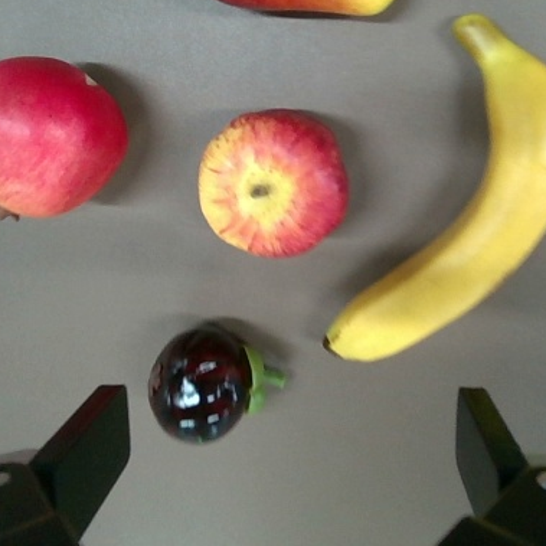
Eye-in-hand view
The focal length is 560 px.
sideways alignment to the banana: 6.7 cm right
Camera frame vertical offset sign from the tool axis for the banana: Up
the banana forward separation from the jaw tips along the gripper's pointing direction: 12.0 cm
